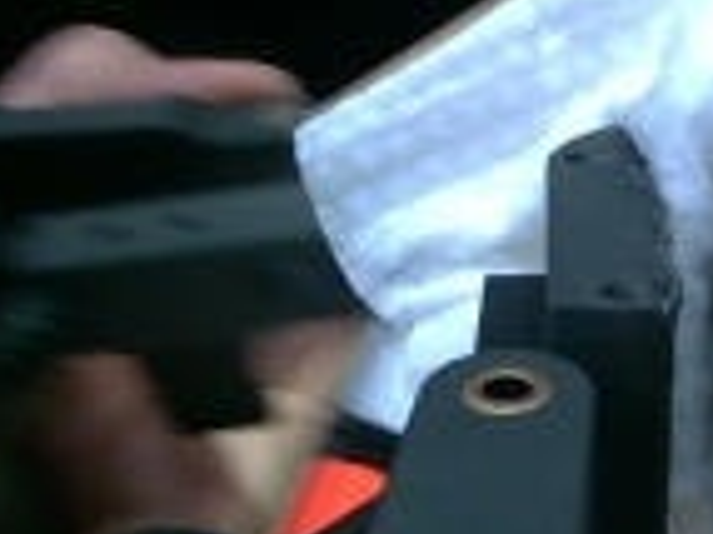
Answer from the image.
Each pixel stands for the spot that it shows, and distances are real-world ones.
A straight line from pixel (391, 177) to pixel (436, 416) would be 6 centimeters long.
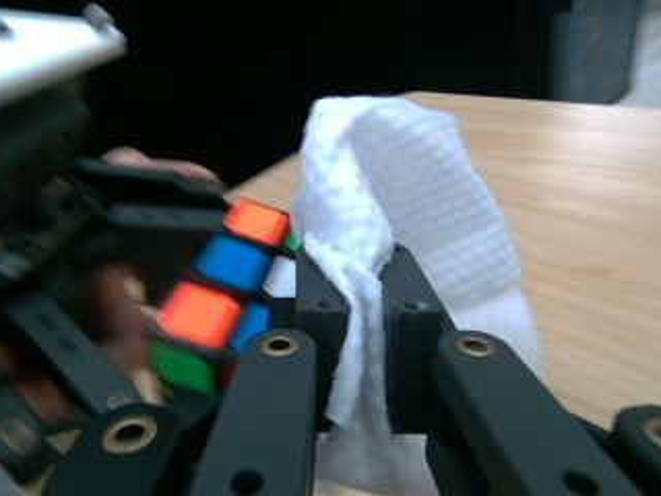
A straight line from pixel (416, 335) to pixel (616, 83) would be 205 centimeters long.
